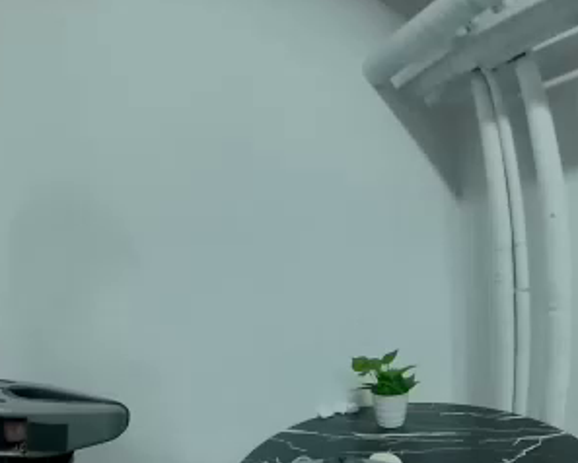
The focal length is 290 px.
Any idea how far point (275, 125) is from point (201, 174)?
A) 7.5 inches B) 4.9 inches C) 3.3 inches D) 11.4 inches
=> D)
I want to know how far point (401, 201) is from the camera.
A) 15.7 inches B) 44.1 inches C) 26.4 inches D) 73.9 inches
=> B)
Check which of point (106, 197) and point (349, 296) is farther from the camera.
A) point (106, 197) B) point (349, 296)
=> B)
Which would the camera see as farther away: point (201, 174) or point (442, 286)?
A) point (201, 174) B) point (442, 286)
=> B)
